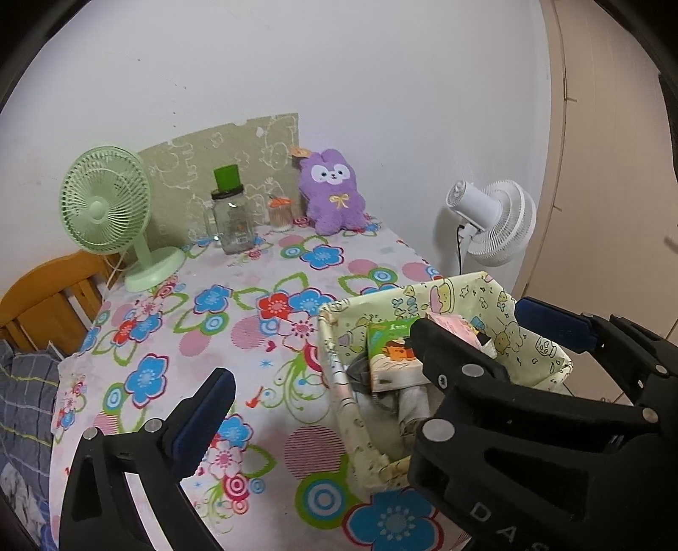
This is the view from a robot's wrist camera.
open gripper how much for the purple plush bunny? Around 11.6cm
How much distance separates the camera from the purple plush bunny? Around 54.0cm
